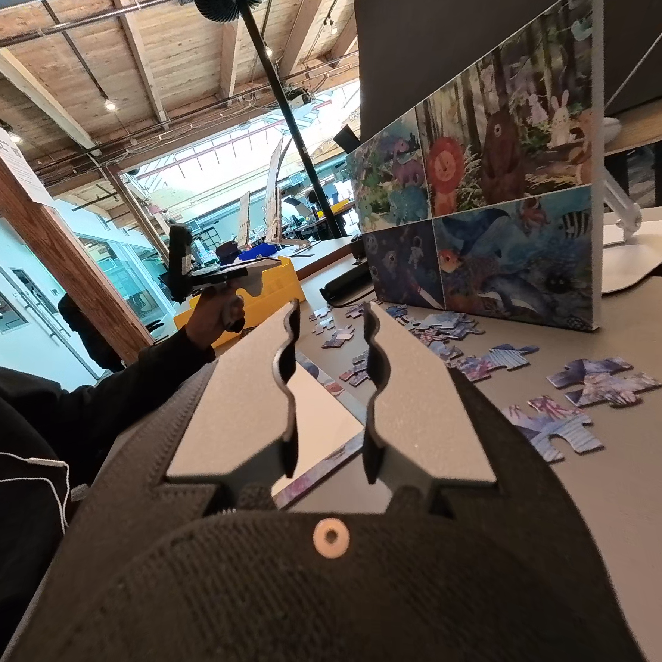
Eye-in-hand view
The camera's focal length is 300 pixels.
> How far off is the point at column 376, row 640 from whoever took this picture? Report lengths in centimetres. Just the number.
4.0
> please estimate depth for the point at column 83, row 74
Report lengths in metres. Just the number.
3.726
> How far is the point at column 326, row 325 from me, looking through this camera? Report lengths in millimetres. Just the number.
502
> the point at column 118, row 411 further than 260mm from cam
yes
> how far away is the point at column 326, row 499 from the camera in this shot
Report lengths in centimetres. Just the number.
20.9
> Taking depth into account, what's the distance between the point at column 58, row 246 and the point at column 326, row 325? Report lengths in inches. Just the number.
75.4
